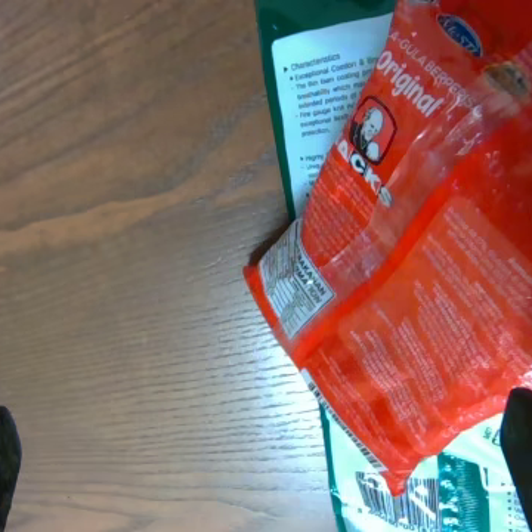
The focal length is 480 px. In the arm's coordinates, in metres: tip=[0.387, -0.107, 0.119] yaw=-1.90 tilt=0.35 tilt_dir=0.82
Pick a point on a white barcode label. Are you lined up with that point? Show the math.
White barcode label: at (297, 288)
Spot straight below the gripper: (315, 312)
Gap right in the image ~ -0.008 m
Gap up in the image ~ 0.006 m
Image right, in the arm's axes = (cos(yaw), sin(yaw)) = (cos(-1.90), sin(-1.90)) = (-0.323, -0.946)
Image up, in the arm's axes = (-sin(yaw), cos(yaw)) = (0.946, -0.323)
Move = gap right * image right + gap up * image up = -0.008 * (-0.323, -0.946) + 0.006 * (0.946, -0.323) = (0.008, 0.006) m
Target = tip + move = (0.387, -0.107) + (0.008, 0.006) = (0.395, -0.101) m
Distance to move = sqrt(0.008**2 + 0.006**2) = 0.010 m
Lined up (within 0.02 m)? 0.010 < 0.02, so yes
